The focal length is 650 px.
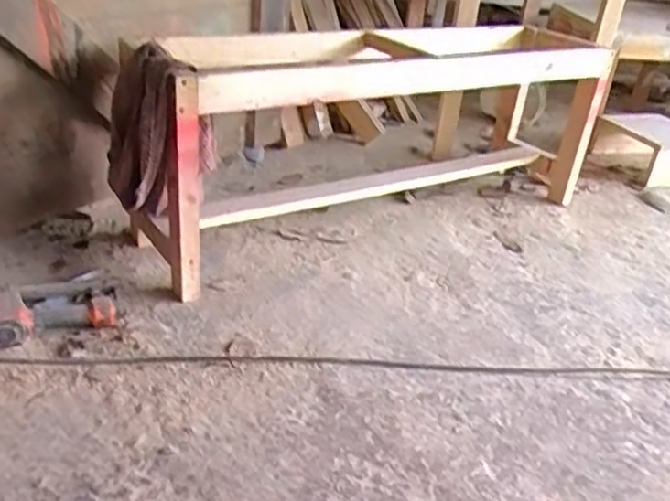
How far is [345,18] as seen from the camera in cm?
238.2

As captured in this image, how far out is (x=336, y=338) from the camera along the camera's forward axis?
1239 millimetres

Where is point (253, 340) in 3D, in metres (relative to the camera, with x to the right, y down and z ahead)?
(-0.149, 0.166, 1.201)

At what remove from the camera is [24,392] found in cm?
102.7

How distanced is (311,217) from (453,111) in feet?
2.03

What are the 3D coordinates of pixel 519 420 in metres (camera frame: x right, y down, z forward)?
(0.306, 0.281, 1.079)

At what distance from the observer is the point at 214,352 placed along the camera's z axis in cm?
115.4

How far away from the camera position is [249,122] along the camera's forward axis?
5.820 feet

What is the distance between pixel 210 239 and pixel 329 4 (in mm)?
1158

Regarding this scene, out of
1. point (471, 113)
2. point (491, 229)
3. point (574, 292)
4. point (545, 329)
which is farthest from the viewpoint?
point (471, 113)

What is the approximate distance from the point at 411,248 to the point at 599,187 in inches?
32.97

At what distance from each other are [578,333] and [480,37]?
92.4 cm

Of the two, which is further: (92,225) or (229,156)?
(229,156)

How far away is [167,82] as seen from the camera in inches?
41.12

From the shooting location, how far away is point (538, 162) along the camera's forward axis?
2007 millimetres

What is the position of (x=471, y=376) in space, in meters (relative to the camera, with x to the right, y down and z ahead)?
(0.247, 0.227, 1.173)

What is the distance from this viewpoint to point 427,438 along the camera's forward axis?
1.02 meters

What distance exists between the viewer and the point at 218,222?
142.6cm

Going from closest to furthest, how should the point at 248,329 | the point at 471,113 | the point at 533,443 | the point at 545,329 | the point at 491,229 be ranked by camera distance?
the point at 533,443, the point at 248,329, the point at 545,329, the point at 491,229, the point at 471,113

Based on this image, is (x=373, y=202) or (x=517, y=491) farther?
(x=373, y=202)

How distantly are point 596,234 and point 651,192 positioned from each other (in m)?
0.49

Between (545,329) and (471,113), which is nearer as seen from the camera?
(545,329)

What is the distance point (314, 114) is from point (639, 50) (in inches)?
46.90
